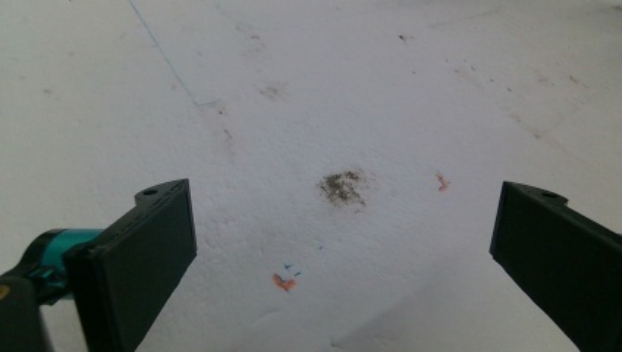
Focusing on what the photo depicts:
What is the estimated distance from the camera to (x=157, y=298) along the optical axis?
0.072m

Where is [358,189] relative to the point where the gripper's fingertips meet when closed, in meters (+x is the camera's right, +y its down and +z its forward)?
(0.013, 0.001, 0.043)

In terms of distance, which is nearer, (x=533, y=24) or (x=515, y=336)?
(x=515, y=336)

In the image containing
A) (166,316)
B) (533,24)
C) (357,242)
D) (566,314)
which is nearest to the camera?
(566,314)

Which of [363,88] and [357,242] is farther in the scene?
[363,88]

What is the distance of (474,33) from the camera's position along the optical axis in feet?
0.901

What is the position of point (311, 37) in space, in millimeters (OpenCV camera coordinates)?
(1, -98, 226)

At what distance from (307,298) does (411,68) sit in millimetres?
177

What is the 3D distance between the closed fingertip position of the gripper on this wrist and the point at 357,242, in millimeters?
36

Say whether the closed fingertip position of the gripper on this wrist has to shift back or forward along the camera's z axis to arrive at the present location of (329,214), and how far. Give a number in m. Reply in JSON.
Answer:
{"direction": "forward", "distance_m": 0.032}

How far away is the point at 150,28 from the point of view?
0.200m

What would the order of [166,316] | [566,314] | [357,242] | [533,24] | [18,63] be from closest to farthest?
[566,314]
[166,316]
[357,242]
[18,63]
[533,24]

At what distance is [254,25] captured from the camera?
22.2 cm

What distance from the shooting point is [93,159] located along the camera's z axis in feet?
0.455

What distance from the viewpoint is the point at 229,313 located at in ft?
0.373

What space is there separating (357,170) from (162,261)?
0.108 m

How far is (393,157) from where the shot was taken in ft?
0.563

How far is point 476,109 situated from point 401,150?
76mm

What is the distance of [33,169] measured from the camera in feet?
0.430

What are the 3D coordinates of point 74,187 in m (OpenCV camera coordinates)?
(-0.097, 0.005, 0.130)

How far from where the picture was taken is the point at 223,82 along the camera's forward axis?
0.182m

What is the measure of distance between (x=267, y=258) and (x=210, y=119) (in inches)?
3.15

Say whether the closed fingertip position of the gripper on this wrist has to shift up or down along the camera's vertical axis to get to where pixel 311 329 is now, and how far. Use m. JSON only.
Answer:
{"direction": "down", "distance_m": 0.050}

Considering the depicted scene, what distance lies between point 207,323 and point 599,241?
0.112 m

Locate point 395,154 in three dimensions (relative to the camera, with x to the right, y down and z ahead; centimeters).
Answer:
(4.7, -1.1, 17.3)

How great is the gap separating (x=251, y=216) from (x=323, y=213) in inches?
1.26

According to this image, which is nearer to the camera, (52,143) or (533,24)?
(52,143)
